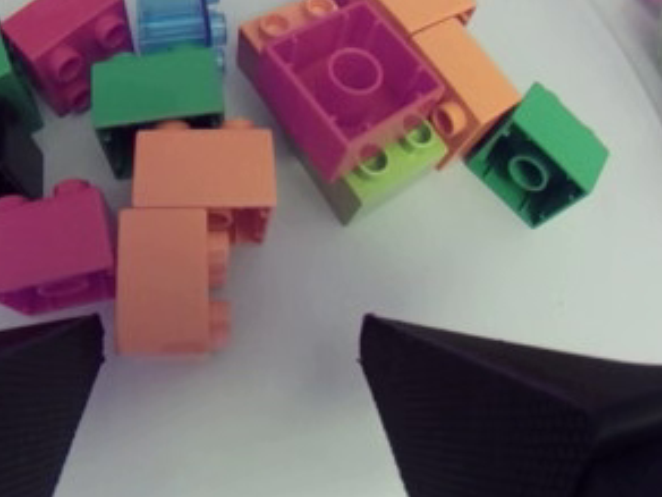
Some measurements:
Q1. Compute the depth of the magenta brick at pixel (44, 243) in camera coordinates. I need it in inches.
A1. The magenta brick at pixel (44, 243) sits about 3.9 in away.

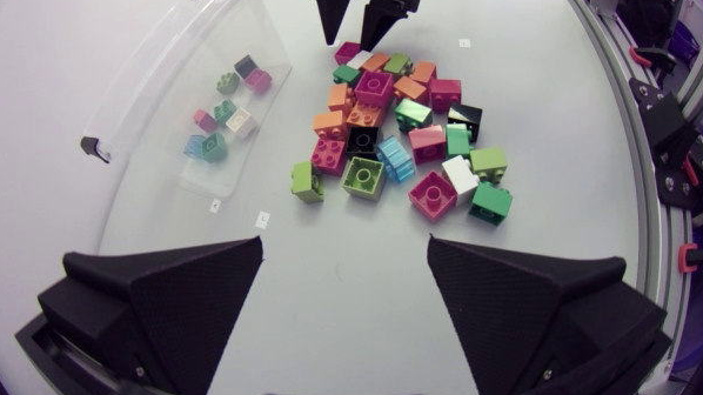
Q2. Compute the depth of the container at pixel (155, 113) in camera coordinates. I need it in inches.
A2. The container at pixel (155, 113) sits about 7.0 in away.

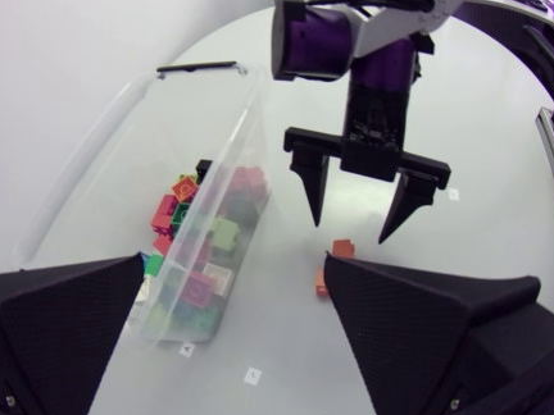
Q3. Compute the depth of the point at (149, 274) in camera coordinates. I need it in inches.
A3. The point at (149, 274) sits about 12.1 in away.

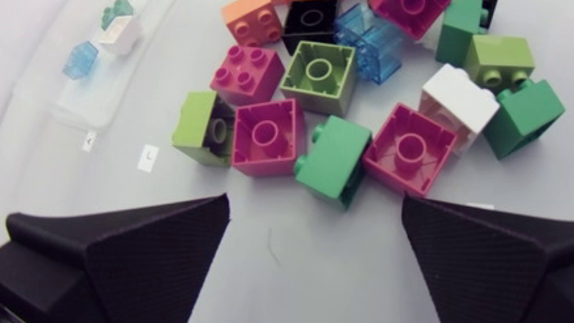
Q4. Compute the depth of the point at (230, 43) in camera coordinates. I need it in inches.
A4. The point at (230, 43) sits about 7.9 in away.

